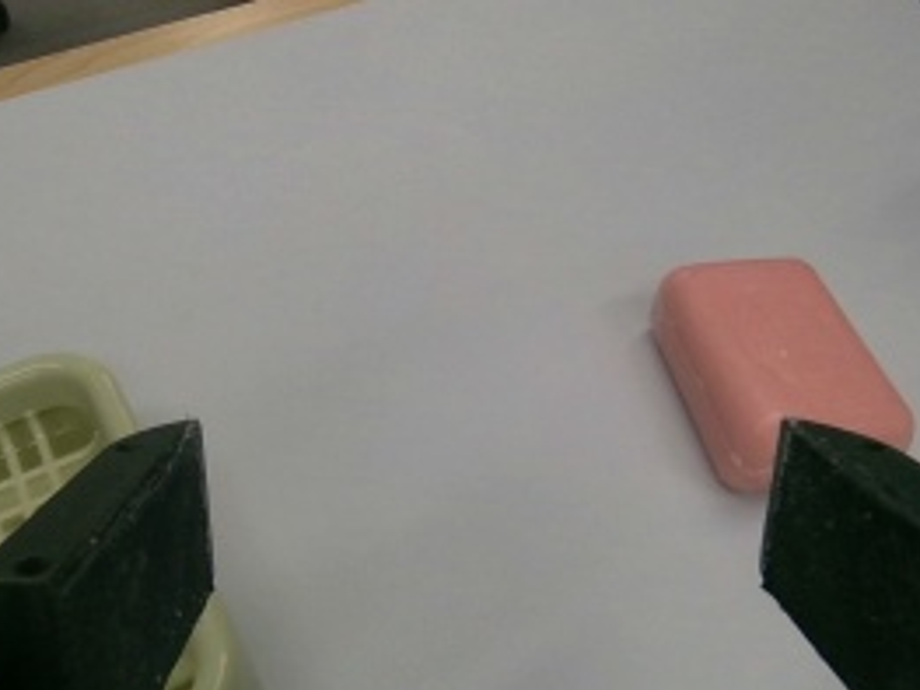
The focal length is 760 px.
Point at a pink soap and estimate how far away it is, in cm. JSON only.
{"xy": [767, 359], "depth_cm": 22.4}
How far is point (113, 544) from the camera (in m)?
0.072
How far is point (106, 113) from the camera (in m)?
0.345
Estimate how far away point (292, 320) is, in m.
0.268
